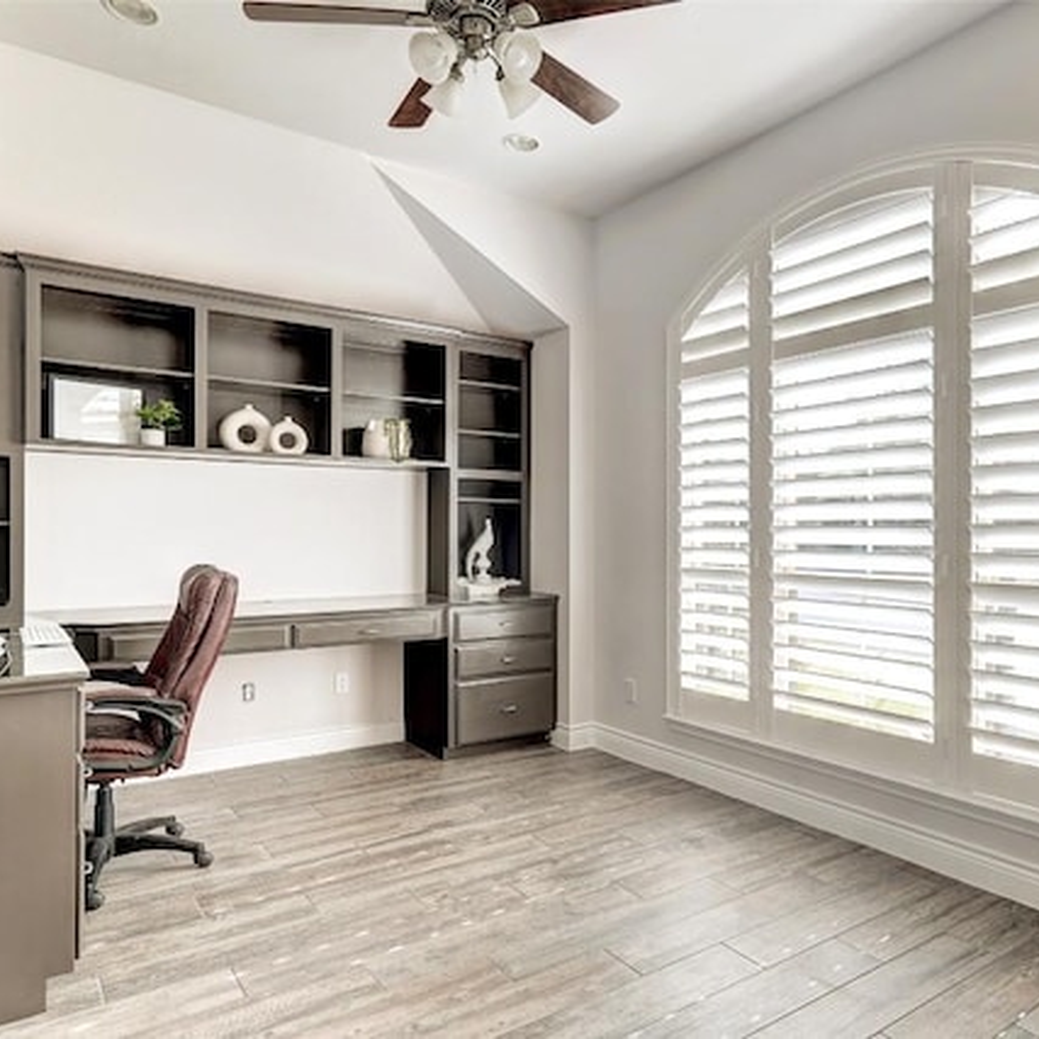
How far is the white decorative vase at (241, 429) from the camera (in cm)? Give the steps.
Endpoints: (218, 428), (271, 428)
True size ≈ 27.3 cm
Size in the image = 271 − 218 = 53 px
Focal length ≈ 810 px
Distance = focal length × true size / size in the image = 810 × 27.3 / 53 = 417.2 cm
